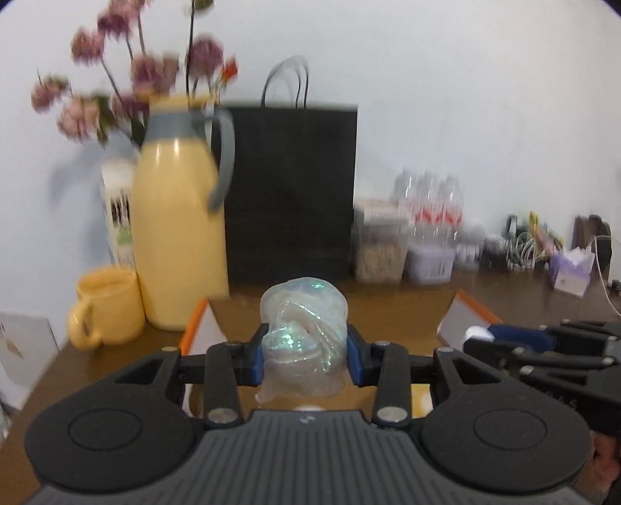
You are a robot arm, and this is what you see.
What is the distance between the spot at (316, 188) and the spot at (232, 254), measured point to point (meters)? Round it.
0.19
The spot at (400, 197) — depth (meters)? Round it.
0.63
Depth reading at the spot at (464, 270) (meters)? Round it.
0.65
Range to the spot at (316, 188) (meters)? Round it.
0.50
